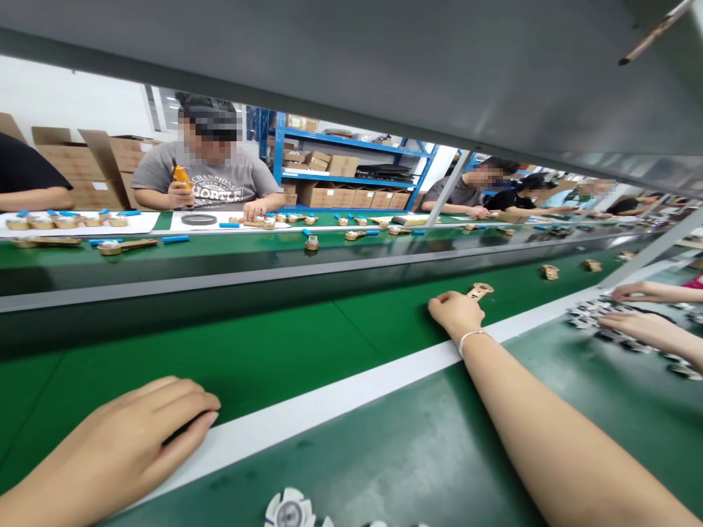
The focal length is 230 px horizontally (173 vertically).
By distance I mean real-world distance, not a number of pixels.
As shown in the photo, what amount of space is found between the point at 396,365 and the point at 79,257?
776 millimetres

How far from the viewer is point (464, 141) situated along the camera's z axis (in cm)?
96.2

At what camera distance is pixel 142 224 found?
632 millimetres

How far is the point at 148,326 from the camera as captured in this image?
0.31 m

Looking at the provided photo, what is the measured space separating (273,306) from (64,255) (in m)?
0.57

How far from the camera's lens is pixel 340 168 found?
240.5cm

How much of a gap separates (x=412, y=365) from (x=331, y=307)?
18.6 centimetres

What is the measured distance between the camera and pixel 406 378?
0.32m

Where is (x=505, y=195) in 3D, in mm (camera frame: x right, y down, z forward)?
(1439, -860, 2409)

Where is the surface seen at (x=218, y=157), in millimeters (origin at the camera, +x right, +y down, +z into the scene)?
(-545, -581, 851)

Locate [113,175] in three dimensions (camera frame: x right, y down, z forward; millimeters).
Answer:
(-1780, -880, 1432)

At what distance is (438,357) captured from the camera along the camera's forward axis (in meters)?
0.37

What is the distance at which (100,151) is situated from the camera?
1282 mm

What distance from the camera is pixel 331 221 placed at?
103.6cm

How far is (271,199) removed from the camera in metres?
0.97
